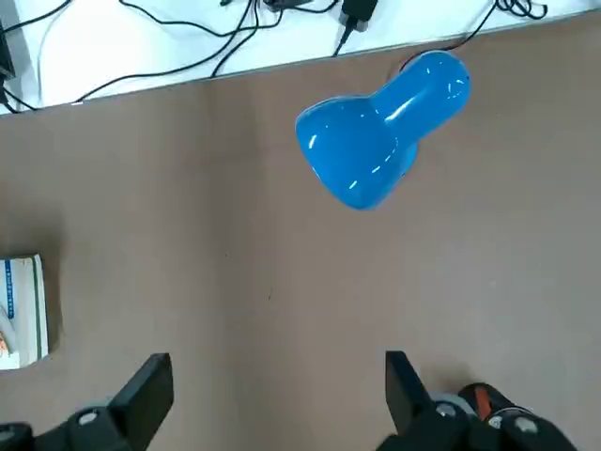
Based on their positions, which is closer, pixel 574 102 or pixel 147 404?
pixel 147 404

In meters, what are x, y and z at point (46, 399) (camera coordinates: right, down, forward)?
(-0.425, 0.287, 0.600)

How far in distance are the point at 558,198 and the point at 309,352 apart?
484 millimetres

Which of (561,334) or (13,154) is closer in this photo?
(561,334)

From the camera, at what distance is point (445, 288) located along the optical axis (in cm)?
59.5

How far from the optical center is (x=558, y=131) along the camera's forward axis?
1.977ft

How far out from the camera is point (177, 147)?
0.618 metres

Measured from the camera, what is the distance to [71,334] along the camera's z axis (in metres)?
0.605

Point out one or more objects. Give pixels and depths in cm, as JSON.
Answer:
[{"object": "blue lamp", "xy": [380, 141], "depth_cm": 29.1}]

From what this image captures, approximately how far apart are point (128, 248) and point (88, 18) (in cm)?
41.0

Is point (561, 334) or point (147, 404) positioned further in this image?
point (561, 334)

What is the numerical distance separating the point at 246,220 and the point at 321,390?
305 millimetres

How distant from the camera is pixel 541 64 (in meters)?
0.609

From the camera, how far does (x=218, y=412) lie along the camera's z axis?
59.2 centimetres

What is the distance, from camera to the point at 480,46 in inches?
24.15

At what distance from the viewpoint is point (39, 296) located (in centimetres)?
60.3

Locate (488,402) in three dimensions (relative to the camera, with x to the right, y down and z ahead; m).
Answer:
(0.281, 0.264, 0.542)

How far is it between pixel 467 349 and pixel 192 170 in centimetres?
54.2
